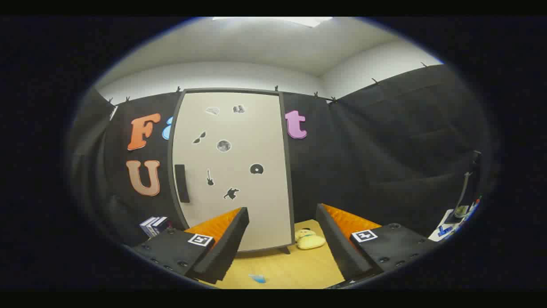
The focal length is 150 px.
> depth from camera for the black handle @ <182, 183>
34.9 cm
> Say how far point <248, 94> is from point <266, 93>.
7.2 cm
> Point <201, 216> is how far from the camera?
36.8 cm
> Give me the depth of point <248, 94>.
49.3 cm
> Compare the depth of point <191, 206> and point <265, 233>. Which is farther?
Point <265, 233>
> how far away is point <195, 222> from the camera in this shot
35.8 cm
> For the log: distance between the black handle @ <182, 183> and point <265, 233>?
31.9 cm
